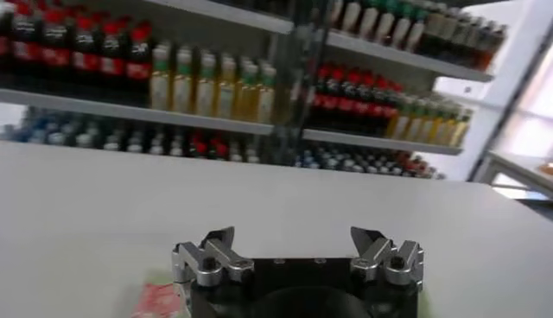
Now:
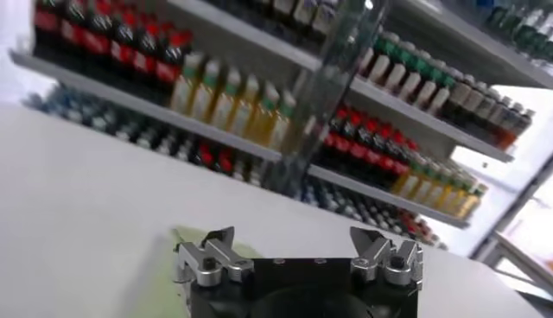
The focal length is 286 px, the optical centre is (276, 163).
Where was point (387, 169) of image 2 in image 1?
[377, 116]
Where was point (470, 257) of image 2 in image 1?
[468, 179]
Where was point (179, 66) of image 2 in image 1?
[149, 62]
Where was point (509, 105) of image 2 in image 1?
[483, 25]
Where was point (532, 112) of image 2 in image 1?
[506, 26]
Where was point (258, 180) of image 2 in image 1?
[256, 156]
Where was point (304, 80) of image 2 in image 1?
[277, 46]
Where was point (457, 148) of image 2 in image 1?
[439, 79]
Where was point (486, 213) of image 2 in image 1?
[476, 135]
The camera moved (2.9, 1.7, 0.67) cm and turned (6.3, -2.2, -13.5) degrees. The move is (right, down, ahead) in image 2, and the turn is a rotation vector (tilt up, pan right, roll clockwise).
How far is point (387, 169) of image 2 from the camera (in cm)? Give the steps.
Same point in image 1: (377, 116)
Lens distortion: small
Corrected for the turn = (377, 116) rotated by (-6.3, 2.2, 13.5) degrees = (393, 173)
Shift in x = 393 − 387 = 6 px, too small to triangulate
Depth ≈ 117.4 cm
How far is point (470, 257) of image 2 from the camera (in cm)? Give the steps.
Same point in image 1: (468, 179)
Lens distortion: small
Corrected for the turn = (468, 179) rotated by (-6.3, 2.2, 13.5) degrees = (475, 260)
Shift in x = 475 − 470 = 5 px, too small to triangulate
Depth ≈ 130.6 cm
